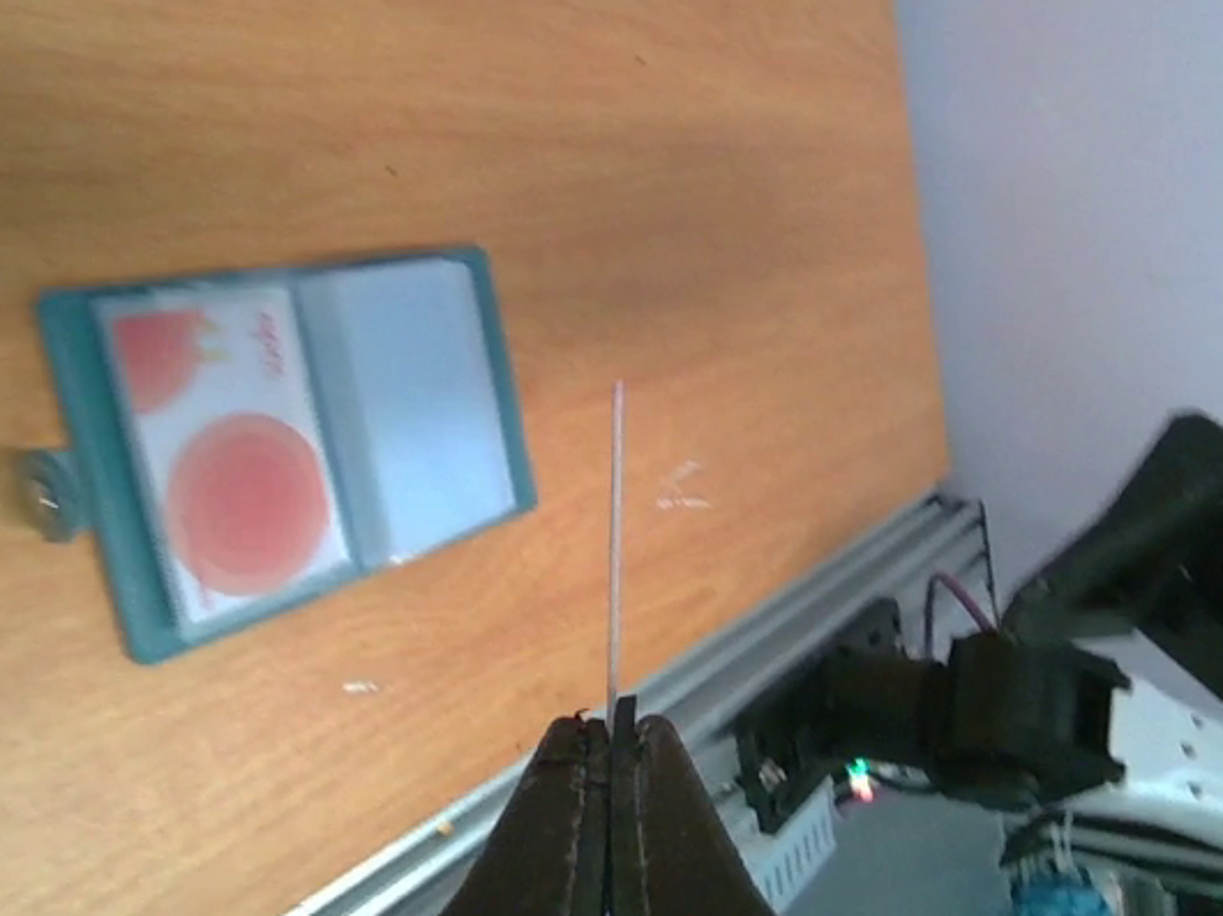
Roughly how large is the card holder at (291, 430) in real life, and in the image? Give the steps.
Actual size ≈ 16.6 cm
Opposite edges: (29, 491), (516, 395)
Size in pixels = sqrt((516 - 29)^2 + (491 - 395)^2) = 496 px
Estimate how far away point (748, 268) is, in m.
0.502
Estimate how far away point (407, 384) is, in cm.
31.0
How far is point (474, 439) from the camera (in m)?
0.331
